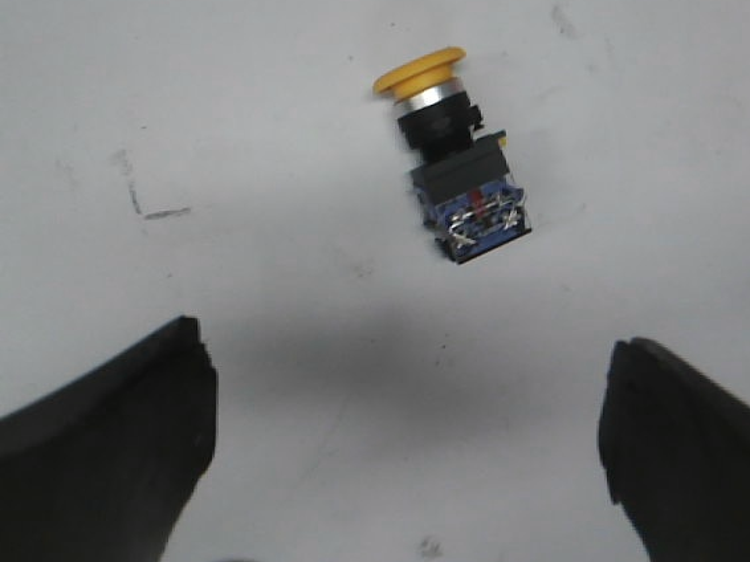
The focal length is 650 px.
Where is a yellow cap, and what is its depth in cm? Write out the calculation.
Location: (428, 70)
Edge pixels: (380, 92), (464, 55)
Span in the image = √((464 - 380)² + (92 - 55)²) = 92 px
Actual span ≈ 3.4 cm
Distance = focal length × actual span / span in the image = 650 × 3.4 / 92 = 24.0 cm
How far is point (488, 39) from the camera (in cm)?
27.6
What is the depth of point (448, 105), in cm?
24.3
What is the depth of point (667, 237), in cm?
28.8
